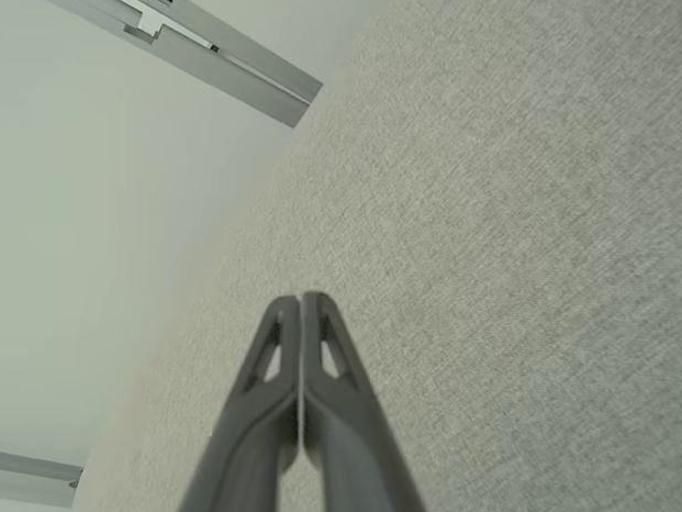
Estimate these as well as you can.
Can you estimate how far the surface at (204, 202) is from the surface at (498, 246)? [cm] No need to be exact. 68 centimetres.
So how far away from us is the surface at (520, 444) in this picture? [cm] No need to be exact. 17 centimetres.
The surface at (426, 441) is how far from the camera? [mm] 197 millimetres.
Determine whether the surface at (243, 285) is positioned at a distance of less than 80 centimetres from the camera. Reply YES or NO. YES.
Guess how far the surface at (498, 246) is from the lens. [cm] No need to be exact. 20 centimetres.
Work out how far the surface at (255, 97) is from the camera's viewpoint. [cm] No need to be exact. 73 centimetres.
